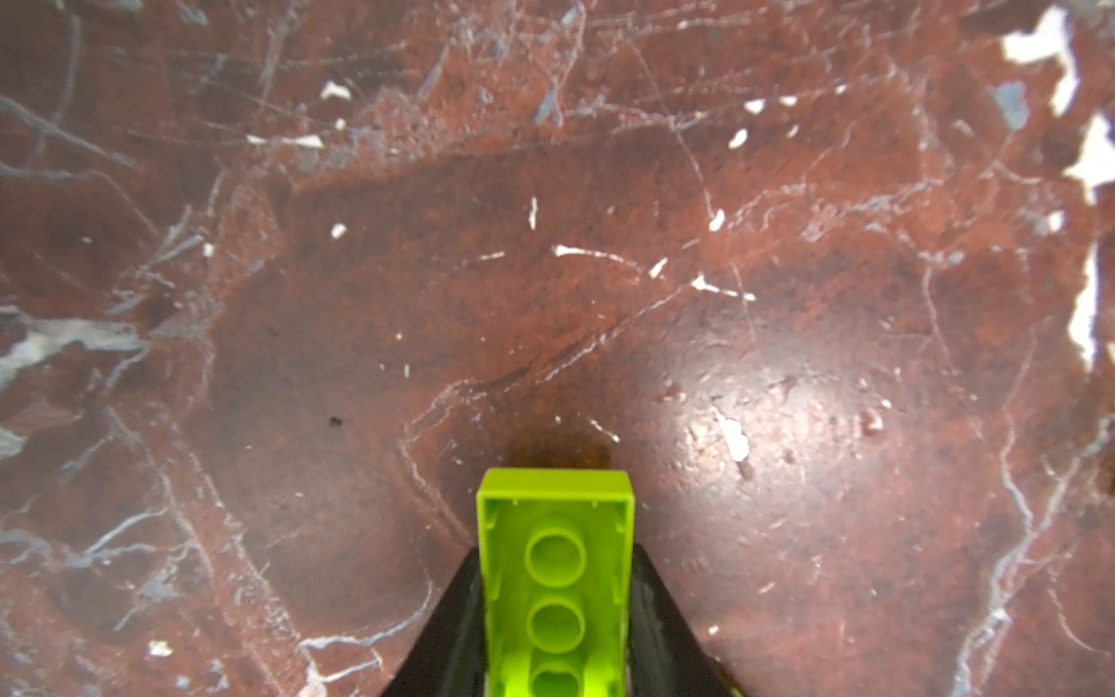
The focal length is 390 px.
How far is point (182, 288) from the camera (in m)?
0.089
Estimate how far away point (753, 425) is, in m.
0.089
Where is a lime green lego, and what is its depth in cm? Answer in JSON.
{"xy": [555, 516], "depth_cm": 8.2}
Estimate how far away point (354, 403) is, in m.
0.093
